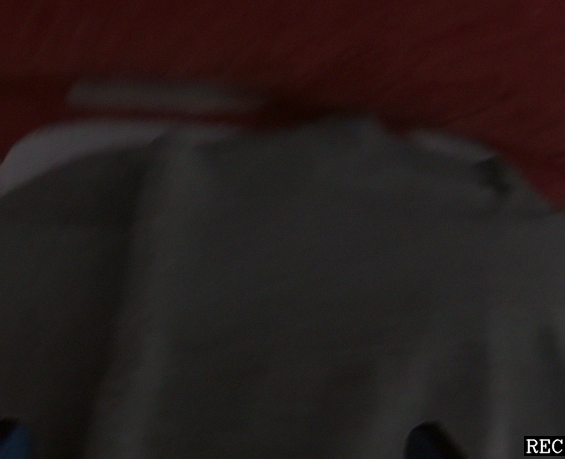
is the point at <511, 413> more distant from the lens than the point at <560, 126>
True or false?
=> False.
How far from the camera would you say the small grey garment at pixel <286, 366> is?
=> The distance from the camera to the small grey garment at pixel <286, 366> is 14.3 centimetres.
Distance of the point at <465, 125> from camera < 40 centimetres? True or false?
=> True.
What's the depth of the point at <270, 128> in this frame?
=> The point at <270, 128> sits 21.4 centimetres from the camera.
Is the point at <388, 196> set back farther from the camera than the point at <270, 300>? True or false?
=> True.
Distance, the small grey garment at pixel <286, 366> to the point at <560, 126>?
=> The estimated distance from the point at <560, 126> to the small grey garment at pixel <286, 366> is 23.4 centimetres.
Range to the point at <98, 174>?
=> The camera depth at the point at <98, 174> is 15.8 centimetres.
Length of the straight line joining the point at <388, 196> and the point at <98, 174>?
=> The point at <388, 196> and the point at <98, 174> sit about 12.9 centimetres from each other.
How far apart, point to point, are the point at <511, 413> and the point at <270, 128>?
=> The point at <270, 128> lies at a distance from the point at <511, 413> of about 17.4 centimetres.
